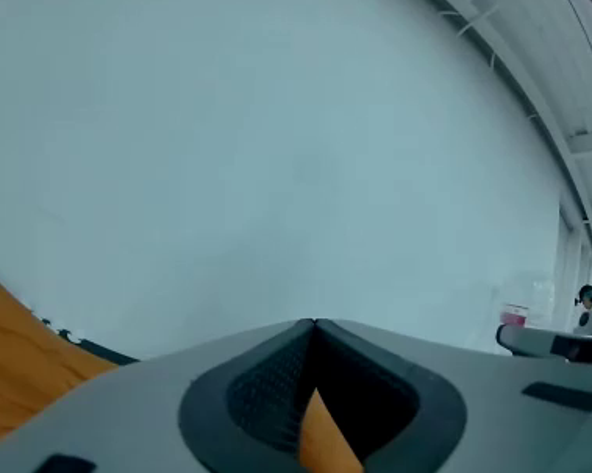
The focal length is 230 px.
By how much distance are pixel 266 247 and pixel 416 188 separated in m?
0.584

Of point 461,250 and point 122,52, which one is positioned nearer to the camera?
point 122,52

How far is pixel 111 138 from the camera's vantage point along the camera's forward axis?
47.1cm

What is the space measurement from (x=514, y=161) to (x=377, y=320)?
1330mm

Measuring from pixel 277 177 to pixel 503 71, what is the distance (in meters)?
1.793

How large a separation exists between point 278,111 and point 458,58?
112.8 cm

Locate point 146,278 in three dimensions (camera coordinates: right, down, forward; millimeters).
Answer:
(-365, 110, 534)

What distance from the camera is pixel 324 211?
2.224ft

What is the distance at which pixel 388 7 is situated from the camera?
28.30 inches

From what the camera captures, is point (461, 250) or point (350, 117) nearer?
point (350, 117)

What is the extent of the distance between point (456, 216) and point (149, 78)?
1.190 meters

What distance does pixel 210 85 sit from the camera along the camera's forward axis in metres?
0.539

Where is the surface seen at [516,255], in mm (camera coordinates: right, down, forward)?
(1306, 156, 1084)

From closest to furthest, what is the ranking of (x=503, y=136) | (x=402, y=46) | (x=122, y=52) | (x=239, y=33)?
1. (x=122, y=52)
2. (x=239, y=33)
3. (x=402, y=46)
4. (x=503, y=136)

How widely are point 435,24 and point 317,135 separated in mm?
1060

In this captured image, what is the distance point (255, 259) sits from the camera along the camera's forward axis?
0.620 meters

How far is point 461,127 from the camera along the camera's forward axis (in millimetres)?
876

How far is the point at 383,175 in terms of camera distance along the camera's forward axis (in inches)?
29.22

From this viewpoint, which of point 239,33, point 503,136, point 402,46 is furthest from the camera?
point 503,136

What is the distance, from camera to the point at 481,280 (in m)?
0.959

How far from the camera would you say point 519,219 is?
108.8cm

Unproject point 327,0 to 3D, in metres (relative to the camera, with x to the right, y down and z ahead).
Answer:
(0.102, -0.883, 0.623)

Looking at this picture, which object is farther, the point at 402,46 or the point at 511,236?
the point at 511,236
